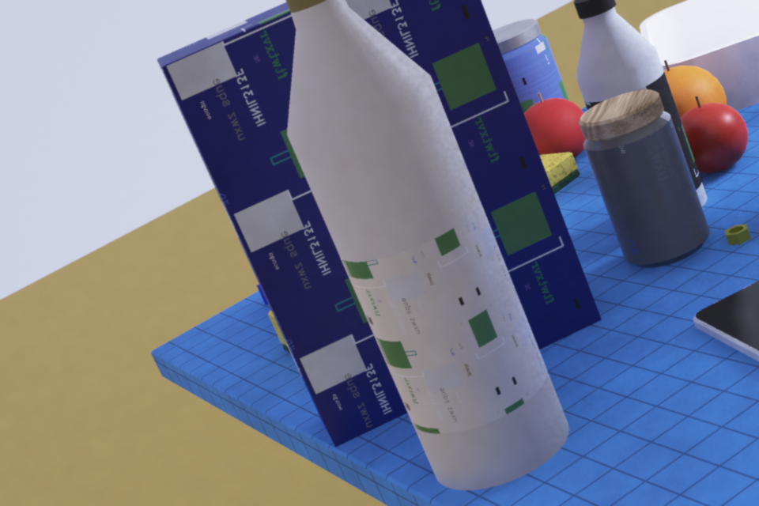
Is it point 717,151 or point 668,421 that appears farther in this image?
point 717,151

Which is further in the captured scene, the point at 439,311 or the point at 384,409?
the point at 384,409

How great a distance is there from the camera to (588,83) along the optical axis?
1.058 metres

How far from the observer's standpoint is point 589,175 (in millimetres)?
1274

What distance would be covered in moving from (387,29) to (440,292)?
0.205 m

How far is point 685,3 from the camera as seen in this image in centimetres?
149.2

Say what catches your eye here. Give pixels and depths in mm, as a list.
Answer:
- nut (738, 235): 986 mm

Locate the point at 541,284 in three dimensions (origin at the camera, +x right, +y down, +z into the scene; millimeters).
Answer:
(112, 22, 945)

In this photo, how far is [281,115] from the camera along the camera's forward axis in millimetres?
879

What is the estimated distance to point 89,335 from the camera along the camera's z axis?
440.2 cm

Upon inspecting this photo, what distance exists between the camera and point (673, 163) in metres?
0.983

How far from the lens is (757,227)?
100.5 centimetres

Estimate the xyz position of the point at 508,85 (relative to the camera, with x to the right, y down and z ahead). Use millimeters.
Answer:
(86, -111, 908)

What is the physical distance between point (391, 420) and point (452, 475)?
13.7cm

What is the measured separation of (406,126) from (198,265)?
13.078 feet

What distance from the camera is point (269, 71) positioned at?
34.31 inches

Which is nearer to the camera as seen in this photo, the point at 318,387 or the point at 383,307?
the point at 383,307

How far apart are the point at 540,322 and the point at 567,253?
52 millimetres
